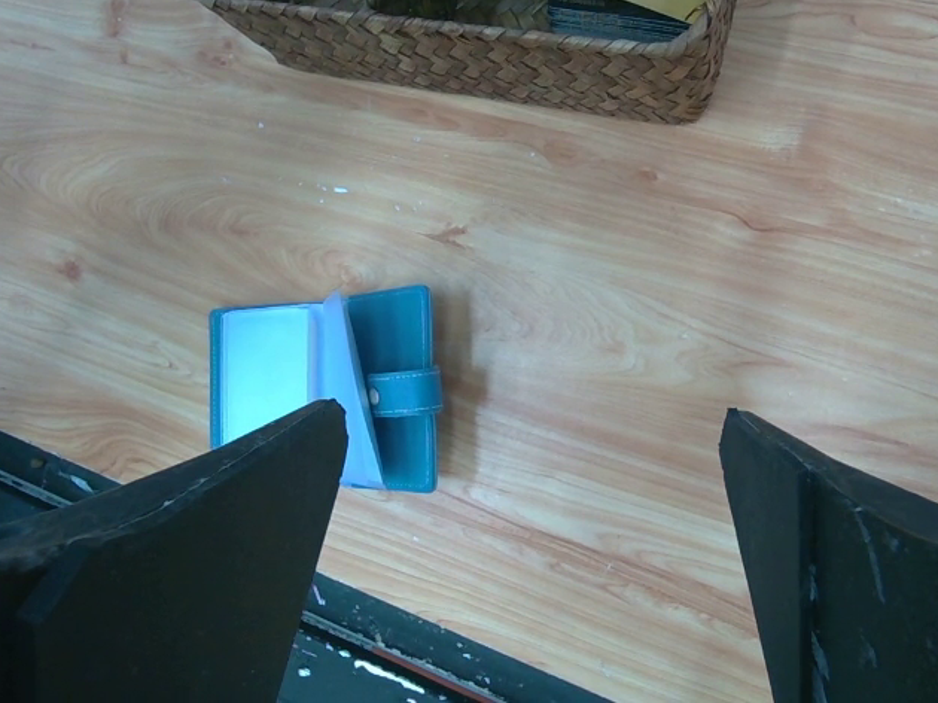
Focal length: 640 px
Please estimate how far the card holder seen at x=344, y=349 lies ahead of the gripper tips along its pointing axis. Report lengths in centimeters. Number only.

11.0

Tell me if the card holder seen at x=344, y=349 is further right than the fingers. Write 1 for yes and 0 for no.

0

